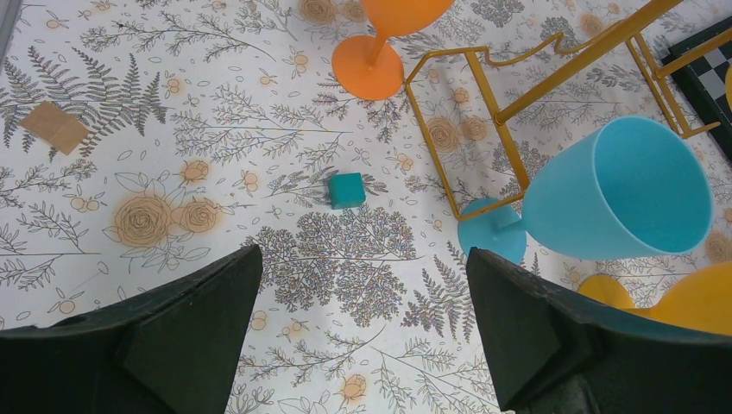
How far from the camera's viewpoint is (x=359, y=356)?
1.001 ft

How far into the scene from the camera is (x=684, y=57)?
392mm

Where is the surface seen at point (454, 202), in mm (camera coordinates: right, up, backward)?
(84, 9, -359)

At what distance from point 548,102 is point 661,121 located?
0.169 metres

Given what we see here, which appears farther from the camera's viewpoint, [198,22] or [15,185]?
[198,22]

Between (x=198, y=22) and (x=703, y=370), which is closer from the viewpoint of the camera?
(x=703, y=370)

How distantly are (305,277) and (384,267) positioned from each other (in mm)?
70

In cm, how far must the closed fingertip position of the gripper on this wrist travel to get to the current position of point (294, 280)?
17.3

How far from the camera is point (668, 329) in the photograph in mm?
68

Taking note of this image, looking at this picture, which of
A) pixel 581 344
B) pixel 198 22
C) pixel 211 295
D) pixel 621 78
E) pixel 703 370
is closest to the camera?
pixel 703 370

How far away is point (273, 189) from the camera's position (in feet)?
1.057

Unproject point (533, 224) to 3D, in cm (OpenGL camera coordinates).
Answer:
(11.7, -1.0, -26.1)

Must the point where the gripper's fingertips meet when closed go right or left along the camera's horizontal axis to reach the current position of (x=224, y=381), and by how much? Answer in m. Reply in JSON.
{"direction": "left", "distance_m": 0.043}

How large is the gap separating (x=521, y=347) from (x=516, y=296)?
0.044 feet

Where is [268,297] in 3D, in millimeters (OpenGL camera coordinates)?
(-81, -70, -299)

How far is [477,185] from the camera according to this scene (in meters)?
0.374

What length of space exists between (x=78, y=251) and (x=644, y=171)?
0.404 meters

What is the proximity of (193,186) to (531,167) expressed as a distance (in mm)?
333

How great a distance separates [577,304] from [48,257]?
337 millimetres

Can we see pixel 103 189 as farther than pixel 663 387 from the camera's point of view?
Yes

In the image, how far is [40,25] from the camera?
1.012 ft

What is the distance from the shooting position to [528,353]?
0.308ft

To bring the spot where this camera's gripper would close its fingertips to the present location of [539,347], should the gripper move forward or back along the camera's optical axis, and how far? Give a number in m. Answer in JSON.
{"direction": "back", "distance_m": 0.061}

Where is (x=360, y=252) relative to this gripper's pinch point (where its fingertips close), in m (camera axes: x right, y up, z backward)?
(-0.004, -0.018, -0.178)

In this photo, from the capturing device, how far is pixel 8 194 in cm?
27.3

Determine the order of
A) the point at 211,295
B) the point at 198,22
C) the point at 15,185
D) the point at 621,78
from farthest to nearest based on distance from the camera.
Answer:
the point at 621,78, the point at 198,22, the point at 15,185, the point at 211,295

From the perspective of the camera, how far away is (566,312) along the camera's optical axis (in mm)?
80
